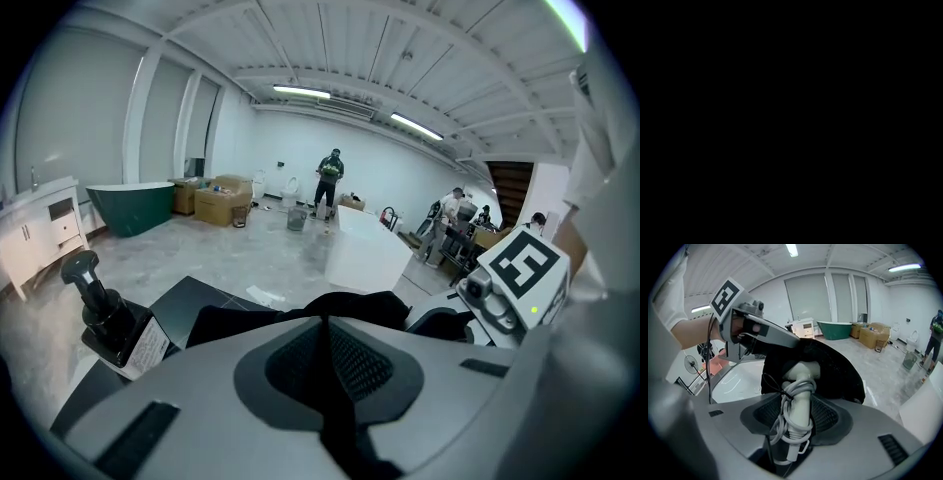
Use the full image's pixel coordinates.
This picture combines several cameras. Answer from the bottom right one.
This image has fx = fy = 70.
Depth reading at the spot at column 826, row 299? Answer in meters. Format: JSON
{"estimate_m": 2.1}
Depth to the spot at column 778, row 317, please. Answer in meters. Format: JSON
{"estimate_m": 2.6}
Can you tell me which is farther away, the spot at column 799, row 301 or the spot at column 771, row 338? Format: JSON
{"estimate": "spot at column 799, row 301"}
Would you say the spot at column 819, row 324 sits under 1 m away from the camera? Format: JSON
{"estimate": false}
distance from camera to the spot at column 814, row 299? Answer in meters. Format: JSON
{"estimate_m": 2.1}
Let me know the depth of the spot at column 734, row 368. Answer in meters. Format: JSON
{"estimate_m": 0.4}
